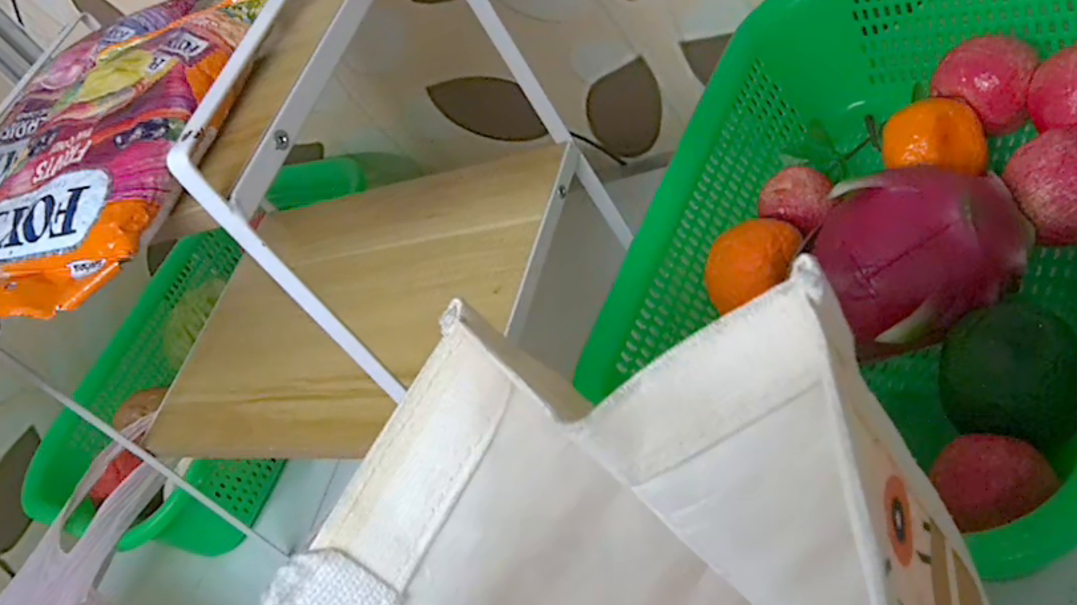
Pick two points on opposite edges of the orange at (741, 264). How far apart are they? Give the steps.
Real size ≈ 6.1 cm
Opposite edges: (706, 285), (797, 231)
Apparent size = √((797 - 706)² + (285 - 231)²) = 106 px
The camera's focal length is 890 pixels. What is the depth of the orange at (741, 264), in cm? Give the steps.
Distance from the camera = focal length · real size / apparent size = 890 · 6.1 / 106 = 51.2 cm
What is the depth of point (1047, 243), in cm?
48.5
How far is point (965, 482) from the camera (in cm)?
40.3
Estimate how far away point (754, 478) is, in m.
0.234
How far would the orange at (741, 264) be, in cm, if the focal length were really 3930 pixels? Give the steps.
Distance from the camera = focal length · real size / apparent size = 3930 · 6.1 / 106 = 226.2 cm
